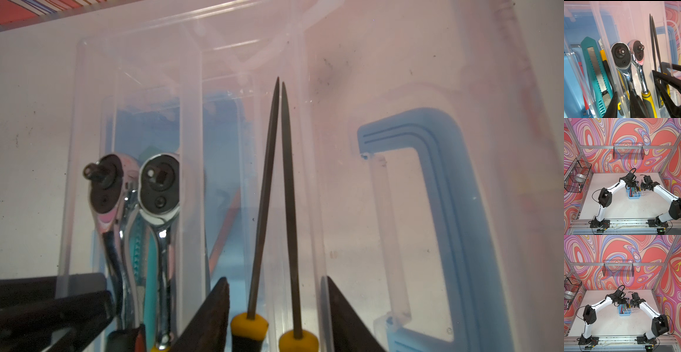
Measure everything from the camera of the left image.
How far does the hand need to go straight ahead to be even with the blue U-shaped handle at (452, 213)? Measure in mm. Roughly 107 millimeters.
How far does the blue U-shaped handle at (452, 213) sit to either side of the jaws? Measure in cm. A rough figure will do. For the blue U-shaped handle at (452, 213): 20 centimeters to the right.
